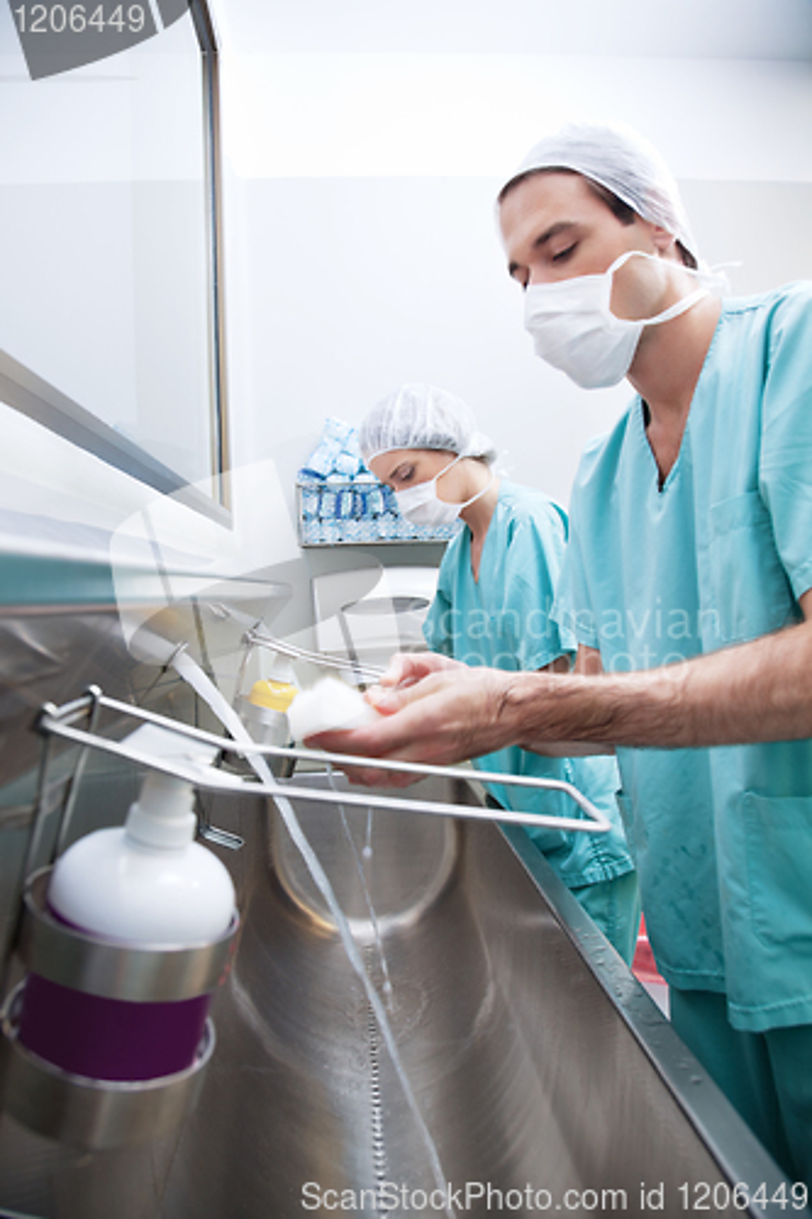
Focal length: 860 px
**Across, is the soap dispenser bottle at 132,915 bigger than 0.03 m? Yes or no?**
yes

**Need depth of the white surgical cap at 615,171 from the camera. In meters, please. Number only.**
1.007

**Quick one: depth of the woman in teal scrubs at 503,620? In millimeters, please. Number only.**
1469

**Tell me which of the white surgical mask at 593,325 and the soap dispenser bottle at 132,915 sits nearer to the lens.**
soap dispenser bottle

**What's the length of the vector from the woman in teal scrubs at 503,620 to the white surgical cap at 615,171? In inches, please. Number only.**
27.9

